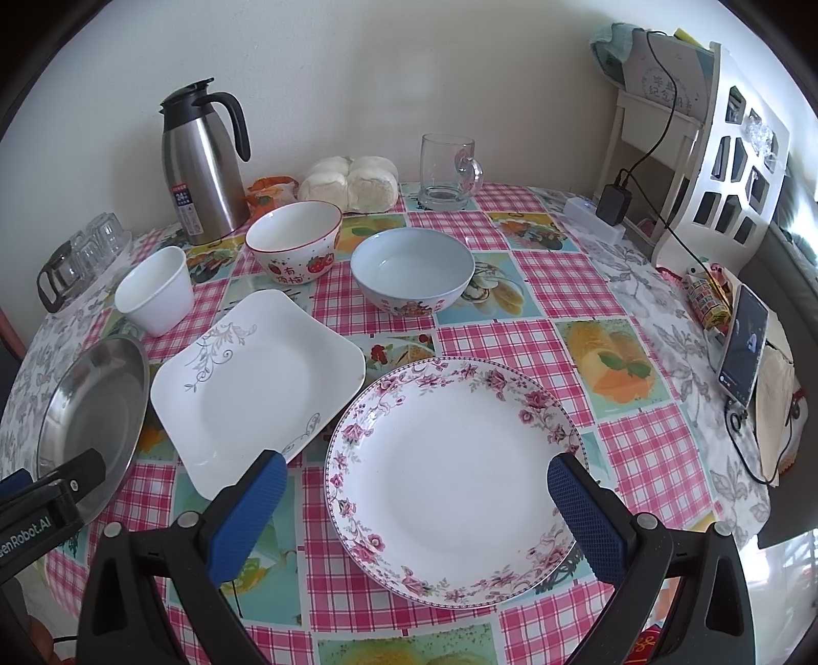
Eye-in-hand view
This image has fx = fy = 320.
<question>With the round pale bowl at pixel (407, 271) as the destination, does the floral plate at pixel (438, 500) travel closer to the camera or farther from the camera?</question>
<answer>Farther</answer>
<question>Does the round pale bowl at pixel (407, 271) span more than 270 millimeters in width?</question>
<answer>No</answer>
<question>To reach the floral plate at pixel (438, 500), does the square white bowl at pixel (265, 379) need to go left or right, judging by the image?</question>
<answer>Right</answer>
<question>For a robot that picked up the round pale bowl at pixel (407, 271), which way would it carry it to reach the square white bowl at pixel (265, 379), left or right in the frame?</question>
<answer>Left</answer>
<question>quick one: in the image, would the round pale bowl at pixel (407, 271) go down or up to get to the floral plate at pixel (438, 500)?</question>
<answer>Down</answer>
